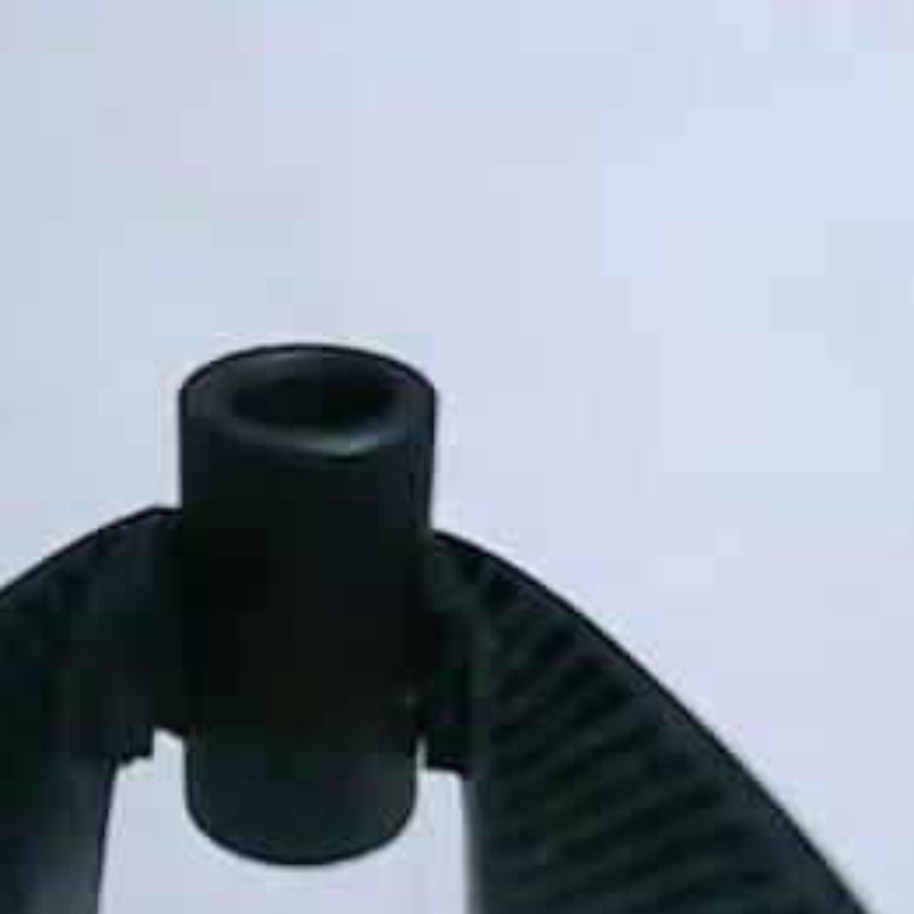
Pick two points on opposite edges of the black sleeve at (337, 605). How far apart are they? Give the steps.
True size ≈ 2.0 cm
Endpoints: (183, 605), (432, 605)
Apparent size = 432 - 183 = 249 px
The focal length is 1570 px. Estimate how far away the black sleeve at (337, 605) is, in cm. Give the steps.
Distance = focal length * true size / apparent size = 1570 * 2.0 / 249 = 12.6 cm
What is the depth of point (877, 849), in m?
0.246
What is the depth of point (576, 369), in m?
0.315
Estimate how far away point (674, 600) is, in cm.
27.7
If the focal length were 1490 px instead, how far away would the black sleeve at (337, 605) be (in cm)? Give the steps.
Distance = focal length * true size / apparent size = 1490 * 2.0 / 249 = 12.0 cm
